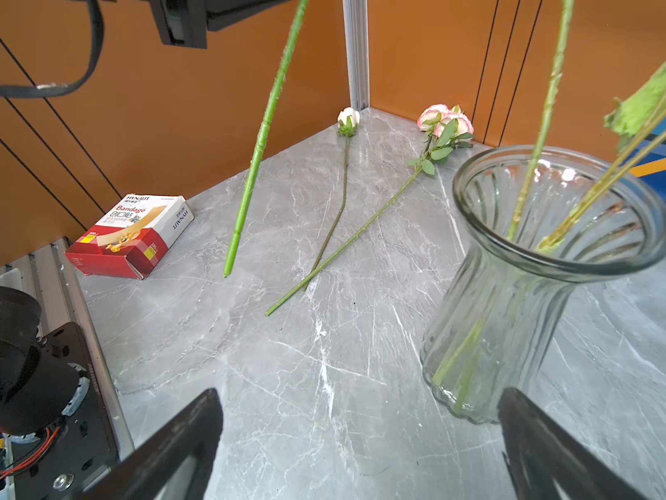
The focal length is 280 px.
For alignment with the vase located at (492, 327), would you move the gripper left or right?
right

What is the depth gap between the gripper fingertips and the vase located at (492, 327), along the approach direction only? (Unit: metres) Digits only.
0.080

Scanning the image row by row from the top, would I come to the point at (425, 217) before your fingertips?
yes

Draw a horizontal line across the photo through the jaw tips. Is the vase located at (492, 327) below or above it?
above

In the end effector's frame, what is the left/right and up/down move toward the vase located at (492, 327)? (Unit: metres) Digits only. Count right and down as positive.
[0.090, 0.044]

